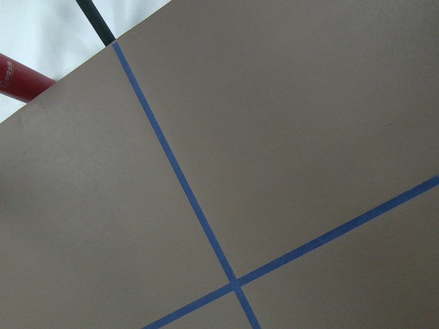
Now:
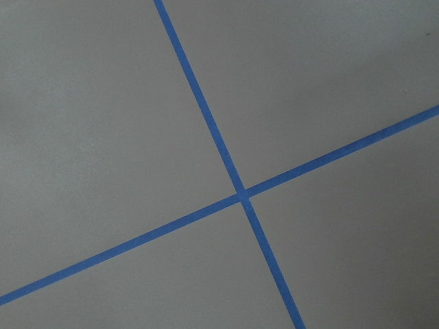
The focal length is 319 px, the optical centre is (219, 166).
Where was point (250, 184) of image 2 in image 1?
[240, 274]
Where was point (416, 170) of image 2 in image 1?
[390, 255]
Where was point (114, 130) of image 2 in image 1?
[121, 229]
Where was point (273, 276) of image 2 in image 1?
out of view
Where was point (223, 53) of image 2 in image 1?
[207, 154]
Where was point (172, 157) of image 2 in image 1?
[172, 252]
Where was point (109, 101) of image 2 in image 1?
[115, 203]
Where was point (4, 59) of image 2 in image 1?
[28, 171]
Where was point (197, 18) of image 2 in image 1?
[182, 124]
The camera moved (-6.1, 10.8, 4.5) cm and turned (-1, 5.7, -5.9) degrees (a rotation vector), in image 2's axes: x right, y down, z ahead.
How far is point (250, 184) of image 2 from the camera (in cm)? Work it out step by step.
Same point in image 1: (240, 274)
Lens distortion: small
Corrected for the turn = (240, 274) rotated by (1, -5.7, 5.9) degrees = (197, 268)
Shift in y = 268 − 184 = 84 px
Pixels from centre = 268 − 166 = 102 px
Depth = (focal length × move down − pixels from centre × move ahead) ÷ shift = (319 × 10.8 − 102 × 4.5) ÷ 84 = (3445.2 − 459) ÷ 84 = 2986.2 ÷ 84 = 35.5 cm
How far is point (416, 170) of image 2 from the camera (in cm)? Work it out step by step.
Same point in image 1: (390, 255)
Lens distortion: small
Corrected for the turn = (390, 255) rotated by (1, -5.7, 5.9) degrees = (341, 260)
Shift in y = 260 − 170 = 90 px
Pixels from centre = 260 − 166 = 94 px
Depth = (focal length × move down − pixels from centre × move ahead) ÷ shift = (319 × 10.8 − 94 × 4.5) ÷ 90 = (3445.2 − 423) ÷ 90 = 3022.2 ÷ 90 = 33.6 cm
